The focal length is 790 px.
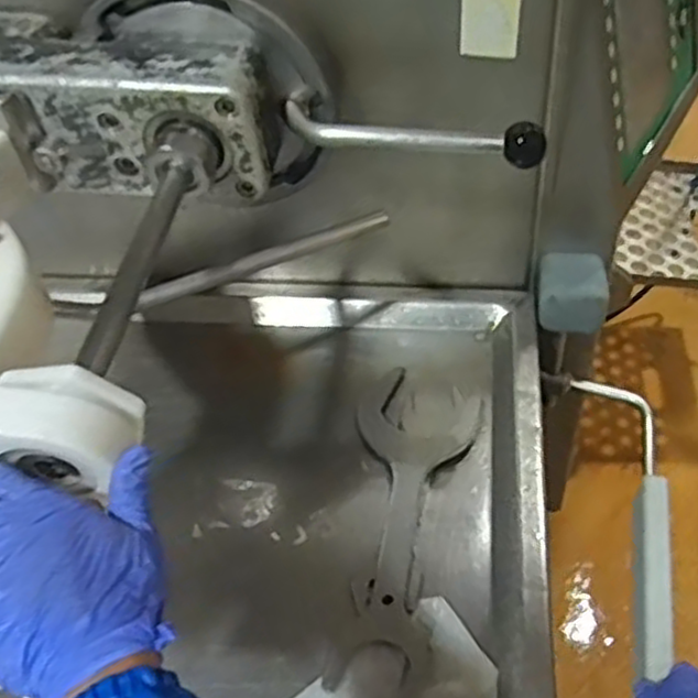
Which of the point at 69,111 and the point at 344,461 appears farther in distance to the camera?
the point at 344,461

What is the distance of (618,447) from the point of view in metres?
1.821

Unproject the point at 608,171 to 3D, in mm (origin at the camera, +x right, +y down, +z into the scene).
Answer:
(289, -197, 841)

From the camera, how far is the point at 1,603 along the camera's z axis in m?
0.433

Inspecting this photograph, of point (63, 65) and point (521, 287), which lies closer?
point (63, 65)

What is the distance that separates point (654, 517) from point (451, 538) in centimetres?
26.2

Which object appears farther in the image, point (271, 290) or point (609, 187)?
point (271, 290)

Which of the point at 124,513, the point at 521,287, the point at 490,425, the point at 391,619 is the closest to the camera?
the point at 124,513

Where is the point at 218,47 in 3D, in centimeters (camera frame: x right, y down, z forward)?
(-10.1, -25.1, 70.3)

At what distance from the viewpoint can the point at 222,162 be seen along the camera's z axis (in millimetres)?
712

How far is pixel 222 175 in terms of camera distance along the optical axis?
2.357ft

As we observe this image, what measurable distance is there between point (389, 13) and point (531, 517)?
0.470 meters

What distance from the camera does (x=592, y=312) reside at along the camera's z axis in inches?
34.57

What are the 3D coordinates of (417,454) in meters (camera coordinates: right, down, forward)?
(0.072, 0.104, 0.779)

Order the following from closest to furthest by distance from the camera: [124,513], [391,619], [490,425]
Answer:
[124,513] → [391,619] → [490,425]

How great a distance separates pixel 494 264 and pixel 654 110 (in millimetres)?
278

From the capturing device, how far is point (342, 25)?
725 mm

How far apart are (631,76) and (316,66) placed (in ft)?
1.185

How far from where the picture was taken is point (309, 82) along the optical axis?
0.721 meters

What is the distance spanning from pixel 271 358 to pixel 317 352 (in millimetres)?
77

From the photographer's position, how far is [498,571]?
696mm

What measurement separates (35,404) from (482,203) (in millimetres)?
527

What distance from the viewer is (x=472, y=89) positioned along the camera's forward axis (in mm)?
741
